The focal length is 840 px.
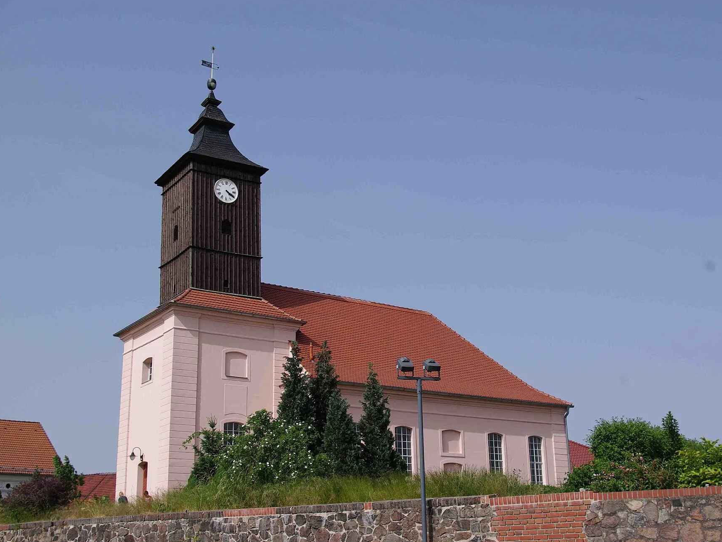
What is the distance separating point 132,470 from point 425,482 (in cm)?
1738

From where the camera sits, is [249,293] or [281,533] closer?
[281,533]

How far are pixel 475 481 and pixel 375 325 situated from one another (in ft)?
69.4

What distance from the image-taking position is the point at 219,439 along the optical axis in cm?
2820

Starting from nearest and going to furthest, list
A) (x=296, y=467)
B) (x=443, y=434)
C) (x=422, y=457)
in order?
(x=422, y=457), (x=296, y=467), (x=443, y=434)

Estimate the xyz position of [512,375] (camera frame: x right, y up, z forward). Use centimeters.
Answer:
(704, -487, 3908)

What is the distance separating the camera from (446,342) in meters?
39.6

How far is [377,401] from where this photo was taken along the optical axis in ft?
89.4

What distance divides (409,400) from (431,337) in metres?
5.99

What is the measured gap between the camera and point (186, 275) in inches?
1266

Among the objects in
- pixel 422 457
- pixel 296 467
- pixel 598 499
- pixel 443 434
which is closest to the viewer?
pixel 598 499

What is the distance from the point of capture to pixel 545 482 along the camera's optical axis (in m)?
36.8

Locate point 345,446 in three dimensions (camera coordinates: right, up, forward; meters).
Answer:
(-0.47, -5.37, 25.87)

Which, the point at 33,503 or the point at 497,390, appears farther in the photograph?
the point at 497,390

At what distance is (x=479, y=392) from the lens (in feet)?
118

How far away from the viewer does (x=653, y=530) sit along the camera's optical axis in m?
12.9

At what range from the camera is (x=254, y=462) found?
76.7 feet

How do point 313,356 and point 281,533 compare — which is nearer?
point 281,533

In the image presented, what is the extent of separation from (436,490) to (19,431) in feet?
151

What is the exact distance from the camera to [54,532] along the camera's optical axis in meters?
21.9

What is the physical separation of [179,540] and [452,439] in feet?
59.6

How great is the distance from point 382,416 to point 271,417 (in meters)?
4.51

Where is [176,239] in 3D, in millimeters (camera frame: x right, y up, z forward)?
(-7358, 1232, 33696)
